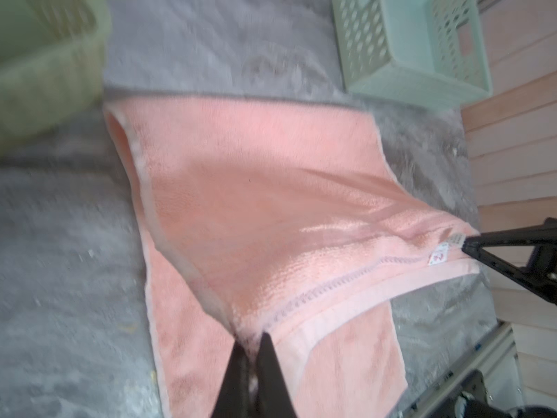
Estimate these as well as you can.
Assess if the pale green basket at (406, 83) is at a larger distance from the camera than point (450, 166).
No.
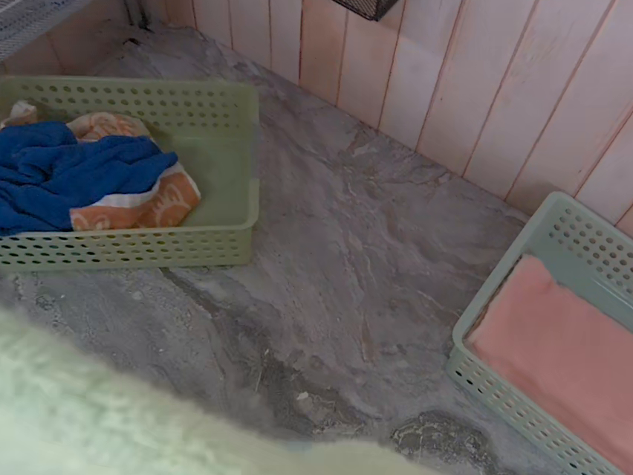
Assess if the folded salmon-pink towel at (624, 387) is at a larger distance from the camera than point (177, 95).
No.
